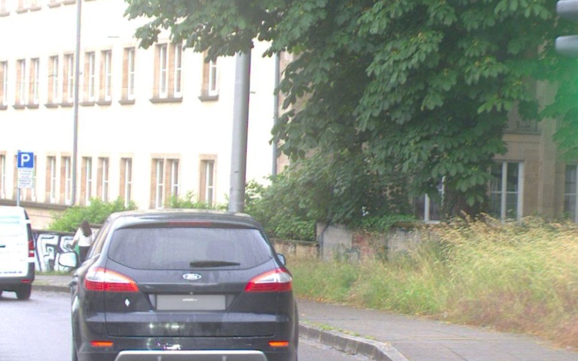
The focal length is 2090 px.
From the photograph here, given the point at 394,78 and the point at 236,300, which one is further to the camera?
the point at 394,78

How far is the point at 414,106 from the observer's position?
33.8m

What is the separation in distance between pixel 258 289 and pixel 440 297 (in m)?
12.6

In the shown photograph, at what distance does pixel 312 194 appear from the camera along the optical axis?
5318 cm

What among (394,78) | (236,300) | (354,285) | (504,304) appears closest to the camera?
(236,300)

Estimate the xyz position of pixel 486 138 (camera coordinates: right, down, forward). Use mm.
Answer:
(3142, -666, 33074)

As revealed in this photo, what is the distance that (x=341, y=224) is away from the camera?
54024 mm

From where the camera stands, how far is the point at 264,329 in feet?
51.5

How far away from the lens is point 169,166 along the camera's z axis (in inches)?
2805

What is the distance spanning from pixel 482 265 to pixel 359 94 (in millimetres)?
6718

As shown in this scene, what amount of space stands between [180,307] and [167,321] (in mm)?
156

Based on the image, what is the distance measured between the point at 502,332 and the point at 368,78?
13.9m

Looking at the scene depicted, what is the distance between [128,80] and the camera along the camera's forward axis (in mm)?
76211

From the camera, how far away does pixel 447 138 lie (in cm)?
3486

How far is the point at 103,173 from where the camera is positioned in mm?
77846

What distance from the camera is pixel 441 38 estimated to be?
3108 centimetres

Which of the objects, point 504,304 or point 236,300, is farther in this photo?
point 504,304

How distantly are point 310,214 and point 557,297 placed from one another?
30641mm

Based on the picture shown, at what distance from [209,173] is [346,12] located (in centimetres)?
3307

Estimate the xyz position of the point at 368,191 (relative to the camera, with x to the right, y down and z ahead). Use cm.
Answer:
(202, 27, 5282)

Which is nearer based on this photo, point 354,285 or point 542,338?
point 542,338

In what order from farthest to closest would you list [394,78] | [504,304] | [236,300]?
[394,78]
[504,304]
[236,300]

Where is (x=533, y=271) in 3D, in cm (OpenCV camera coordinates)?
(306, 112, 2603)
